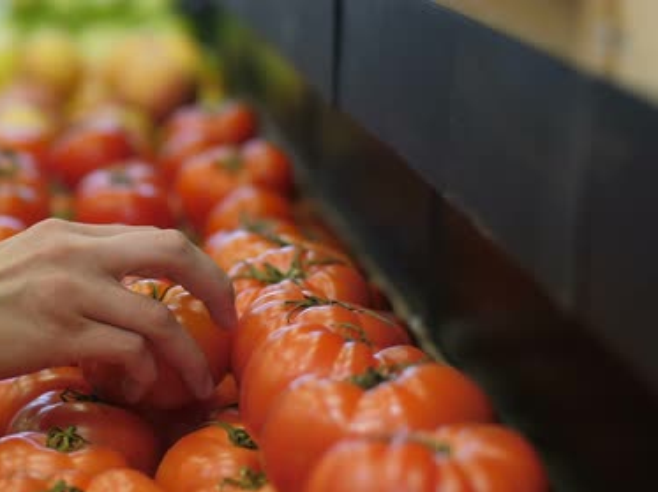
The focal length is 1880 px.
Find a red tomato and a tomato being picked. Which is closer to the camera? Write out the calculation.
Red tomato: at (360, 415), depth ≈ 69.0 cm
Tomato being picked: at (168, 372), depth ≈ 81.5 cm
Comparison: 69.0 < 81.5
Answer: red tomato
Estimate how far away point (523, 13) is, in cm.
67.1
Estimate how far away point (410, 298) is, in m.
1.034
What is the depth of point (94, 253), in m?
0.774
